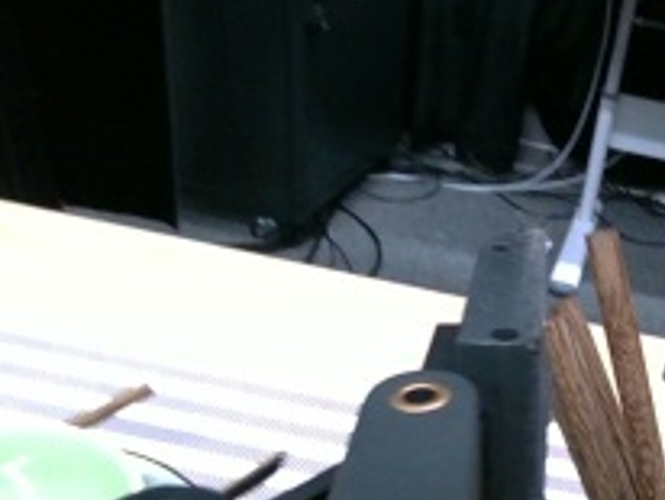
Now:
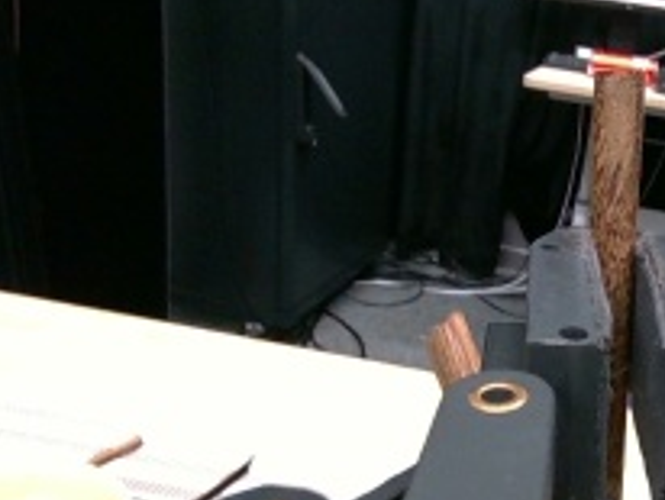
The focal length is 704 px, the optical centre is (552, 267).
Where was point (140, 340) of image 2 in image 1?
[145, 256]
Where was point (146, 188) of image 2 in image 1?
[147, 74]
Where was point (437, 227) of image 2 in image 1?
[453, 119]
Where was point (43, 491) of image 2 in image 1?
[36, 460]
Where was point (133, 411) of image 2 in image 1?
[141, 342]
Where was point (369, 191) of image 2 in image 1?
[383, 80]
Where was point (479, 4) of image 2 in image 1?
out of view
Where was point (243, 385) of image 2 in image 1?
[261, 312]
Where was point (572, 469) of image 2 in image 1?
on the gripper
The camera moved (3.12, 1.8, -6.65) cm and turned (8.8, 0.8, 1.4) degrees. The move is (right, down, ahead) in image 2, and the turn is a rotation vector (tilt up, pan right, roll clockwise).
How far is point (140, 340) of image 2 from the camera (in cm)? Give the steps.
In image 1: (145, 256)
Lens distortion: small
Corrected for the turn = (145, 256) rotated by (-8.8, -0.8, -1.4) degrees = (129, 375)
Shift in y = 375 - 340 = 35 px
Pixels from centre = 375 - 267 = 108 px
Depth = (focal length * move down - pixels from centre * move ahead) / shift = (704 * 1.8 - 108 * (-6.65)) / 35 = (1267.2 - (-718.2)) / 35 = 1985.4 / 35 = 56.7 cm
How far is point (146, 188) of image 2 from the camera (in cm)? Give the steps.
In image 1: (147, 74)
Lens distortion: small
Corrected for the turn = (147, 74) rotated by (-8.8, -0.8, -1.4) degrees = (142, 195)
Shift in y = 195 - 188 = 7 px, too small to triangulate
Depth ~ 138.0 cm
